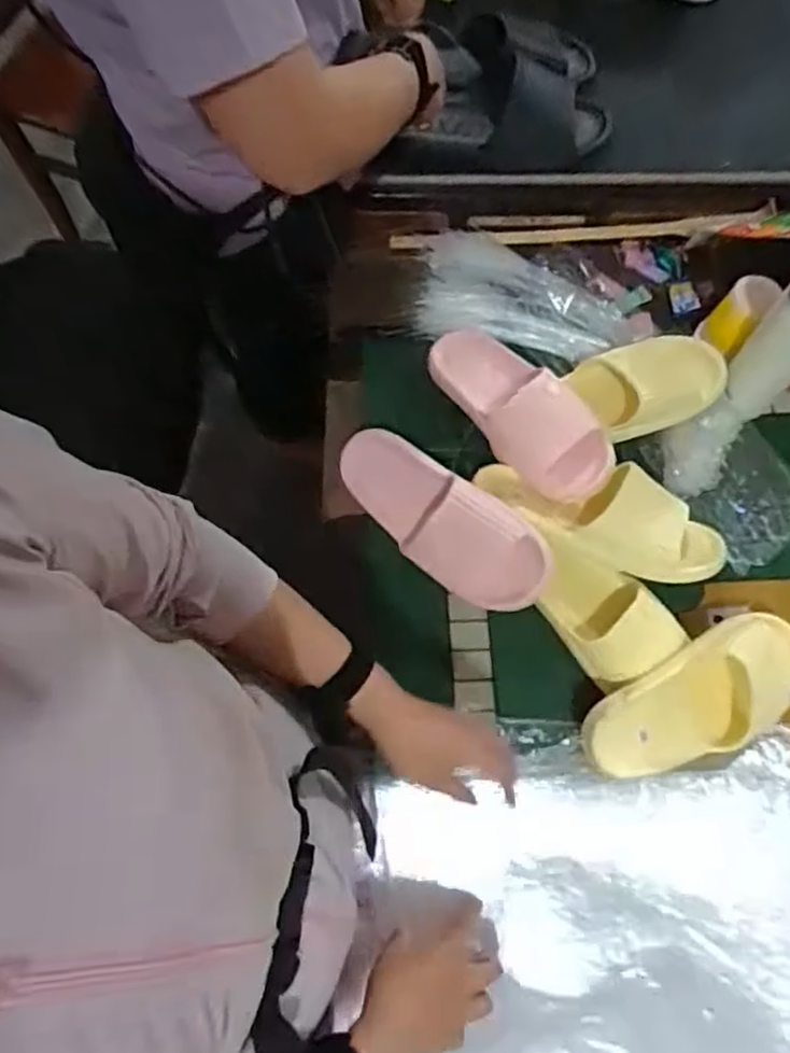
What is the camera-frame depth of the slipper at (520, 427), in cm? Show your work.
Edge pixels: (443, 335), (598, 491)
Real size across the view ~ 24.4 cm
Apparent size = sqrt((598 - 443)**2 + (491 - 335)**2) = 220 px
Focal length ~ 720 px
Distance from the camera = focal length * real size / apparent size = 720 * 24.4 / 220 = 79.9 cm
